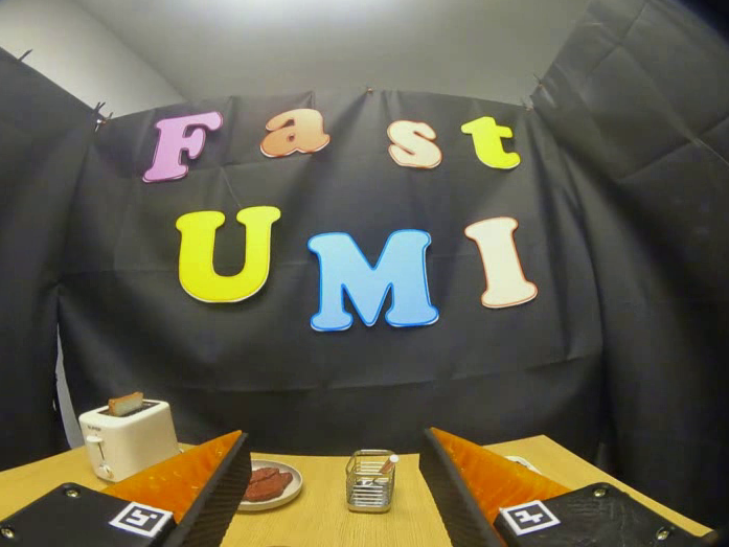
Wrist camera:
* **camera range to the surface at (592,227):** 81.4 centimetres
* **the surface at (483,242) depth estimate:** 87.7 centimetres
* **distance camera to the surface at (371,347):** 82.3 centimetres
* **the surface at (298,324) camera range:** 84.5 centimetres
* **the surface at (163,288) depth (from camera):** 88.0 centimetres
